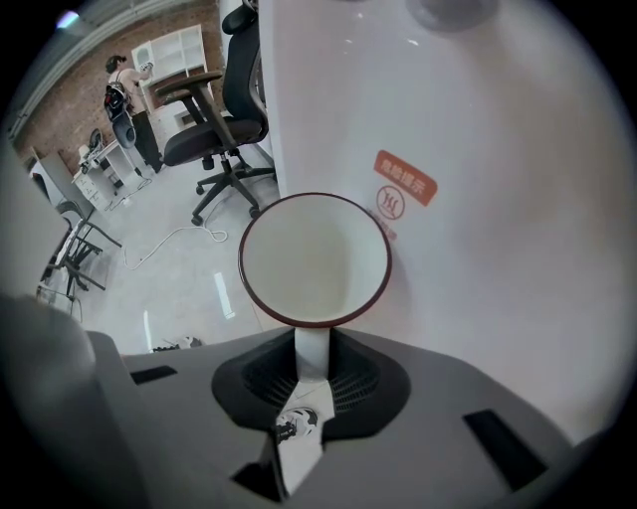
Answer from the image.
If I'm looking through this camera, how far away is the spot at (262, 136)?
68.1 cm
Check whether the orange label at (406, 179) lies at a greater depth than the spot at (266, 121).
no
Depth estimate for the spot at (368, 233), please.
9.6 cm
